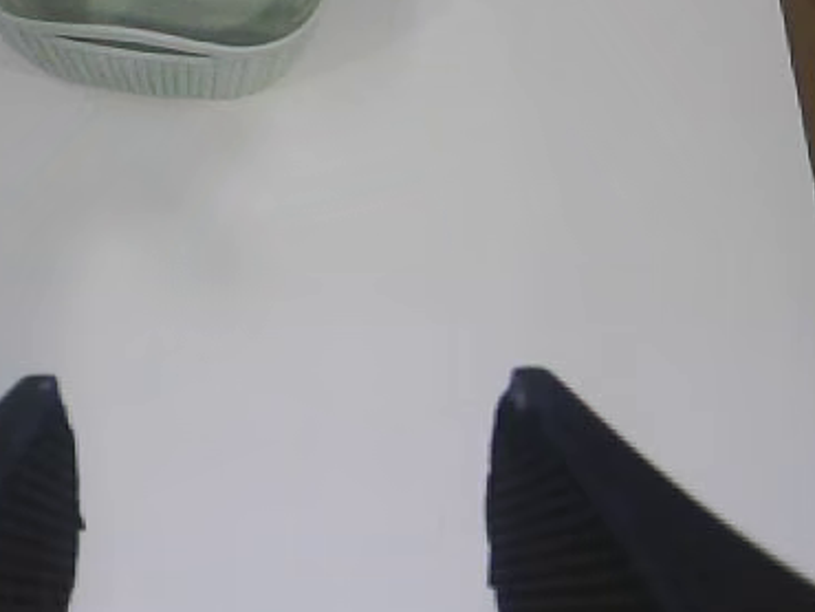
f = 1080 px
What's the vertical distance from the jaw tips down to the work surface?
The tips are 34.9 centimeters up.
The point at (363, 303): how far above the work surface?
Its height is 0.0 centimeters.
